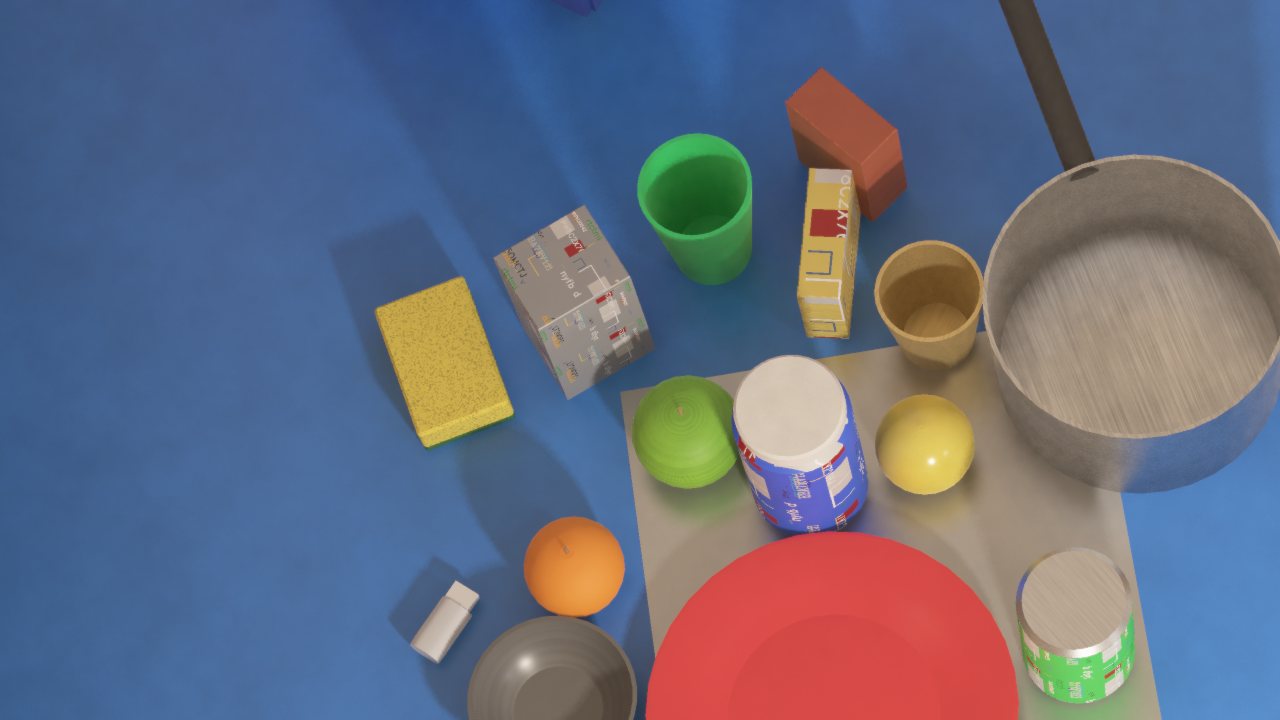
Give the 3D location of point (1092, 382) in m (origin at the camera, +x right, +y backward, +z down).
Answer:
(0.306, -2.690, 0.015)

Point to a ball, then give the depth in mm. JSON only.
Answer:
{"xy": [924, 444], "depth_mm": 2625}

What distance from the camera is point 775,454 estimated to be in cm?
254.1

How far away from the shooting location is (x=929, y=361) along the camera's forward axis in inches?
105.80

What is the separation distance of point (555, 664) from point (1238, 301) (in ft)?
1.720

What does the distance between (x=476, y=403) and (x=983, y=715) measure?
40.9 centimetres

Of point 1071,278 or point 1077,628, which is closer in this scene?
point 1077,628

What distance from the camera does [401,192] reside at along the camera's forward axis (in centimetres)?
281.6

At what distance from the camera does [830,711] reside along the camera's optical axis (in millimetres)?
2630

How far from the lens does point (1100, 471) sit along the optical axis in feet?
8.632

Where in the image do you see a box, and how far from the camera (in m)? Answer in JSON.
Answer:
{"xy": [575, 301], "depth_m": 2.624}

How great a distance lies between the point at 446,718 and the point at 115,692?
231 millimetres

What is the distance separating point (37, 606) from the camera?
2.737 metres

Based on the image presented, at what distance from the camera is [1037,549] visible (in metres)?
2.656

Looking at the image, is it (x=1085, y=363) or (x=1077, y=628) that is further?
(x=1085, y=363)

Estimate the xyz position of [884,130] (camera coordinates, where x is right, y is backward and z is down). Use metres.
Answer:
(0.165, -2.675, -0.154)

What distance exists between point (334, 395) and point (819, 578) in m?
0.370

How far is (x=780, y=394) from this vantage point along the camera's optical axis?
2.556 meters
